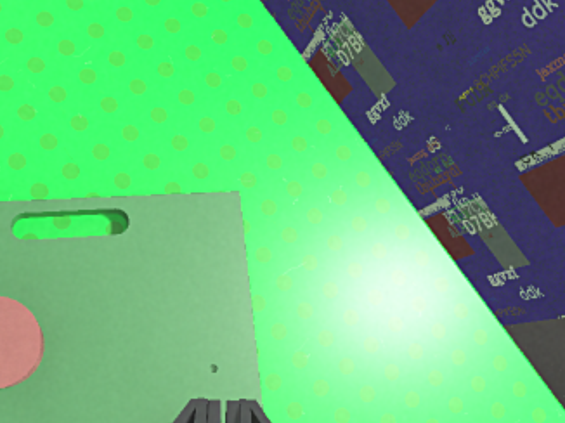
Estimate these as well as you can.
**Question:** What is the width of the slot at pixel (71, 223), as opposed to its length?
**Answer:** 14 mm

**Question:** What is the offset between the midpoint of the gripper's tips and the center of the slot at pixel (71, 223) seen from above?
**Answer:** 92 mm

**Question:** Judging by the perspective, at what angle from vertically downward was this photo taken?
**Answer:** 21 deg

